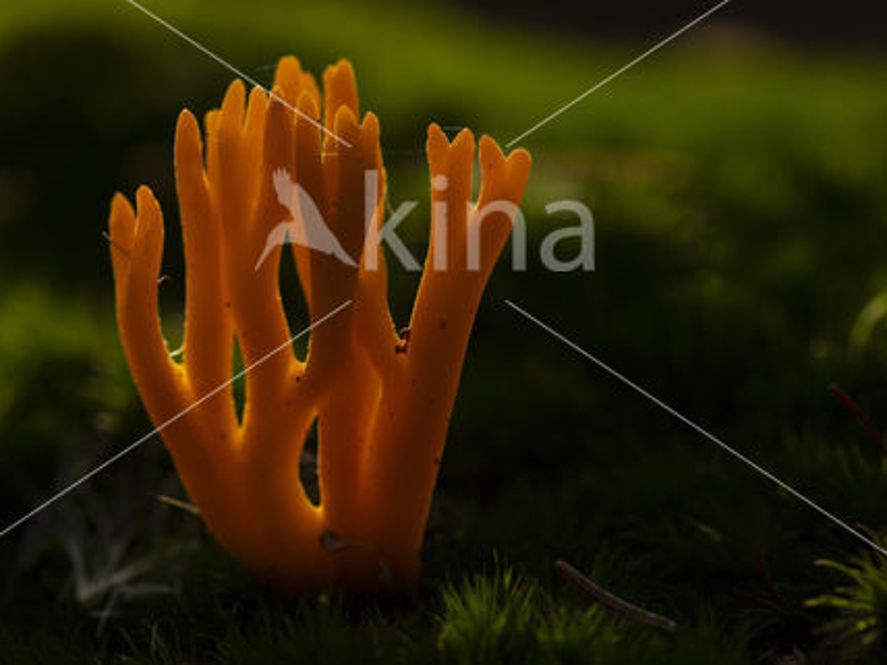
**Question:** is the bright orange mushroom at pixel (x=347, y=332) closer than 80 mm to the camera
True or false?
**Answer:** False

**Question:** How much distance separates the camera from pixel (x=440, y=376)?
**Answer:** It's 15.7 cm away.

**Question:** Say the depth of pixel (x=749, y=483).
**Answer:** Its depth is about 17.4 cm.

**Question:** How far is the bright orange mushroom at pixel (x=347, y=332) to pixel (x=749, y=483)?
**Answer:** Around 5.0 cm.

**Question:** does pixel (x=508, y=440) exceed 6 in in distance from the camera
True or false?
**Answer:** True

